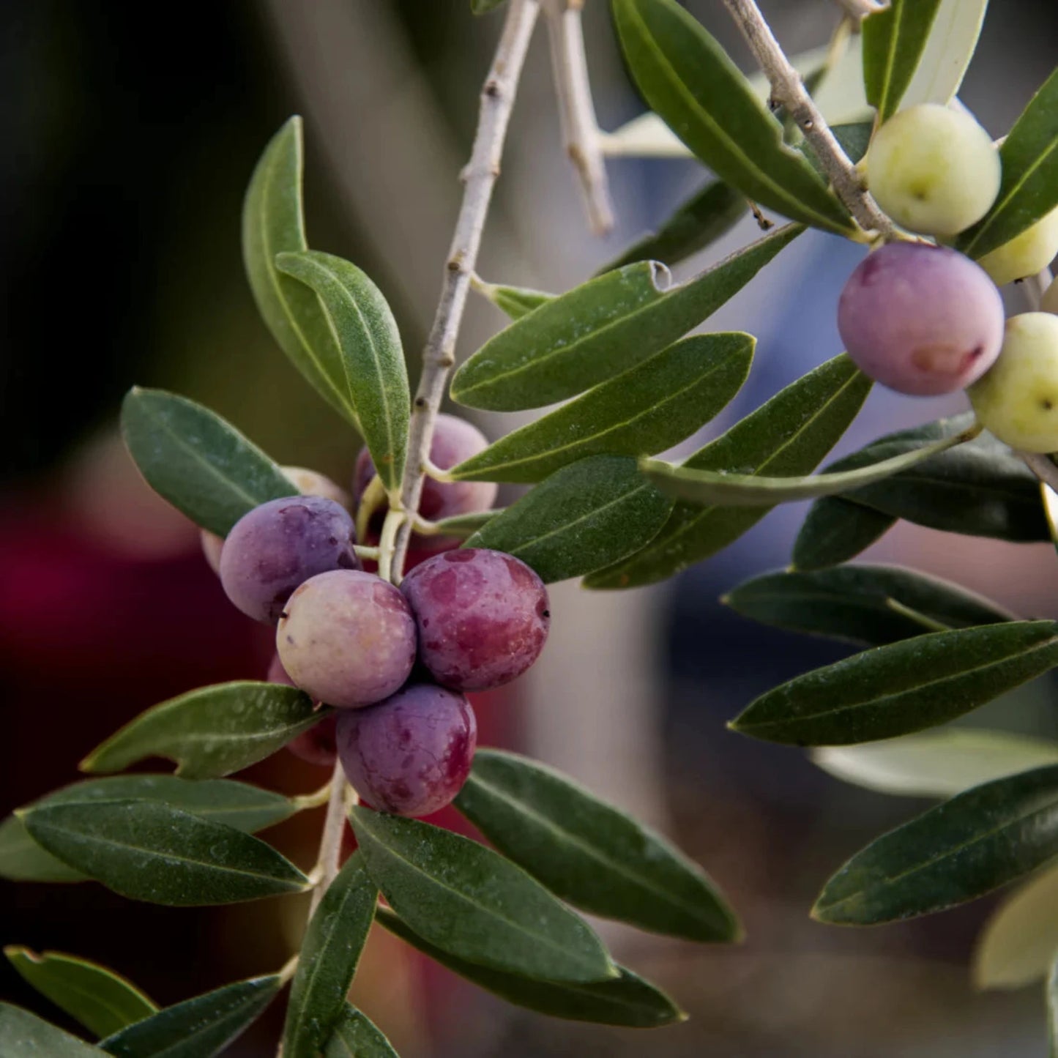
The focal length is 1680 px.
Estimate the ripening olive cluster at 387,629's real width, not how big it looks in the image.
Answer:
4.5 centimeters.
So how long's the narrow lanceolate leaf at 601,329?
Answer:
5.0 centimeters.
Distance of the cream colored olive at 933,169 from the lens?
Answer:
19.9 centimeters.
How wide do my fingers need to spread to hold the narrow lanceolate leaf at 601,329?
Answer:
1.2 centimeters.
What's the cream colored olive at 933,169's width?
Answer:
1.6 centimeters.
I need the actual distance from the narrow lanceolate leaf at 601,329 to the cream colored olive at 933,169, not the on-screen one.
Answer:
4.6 centimeters.
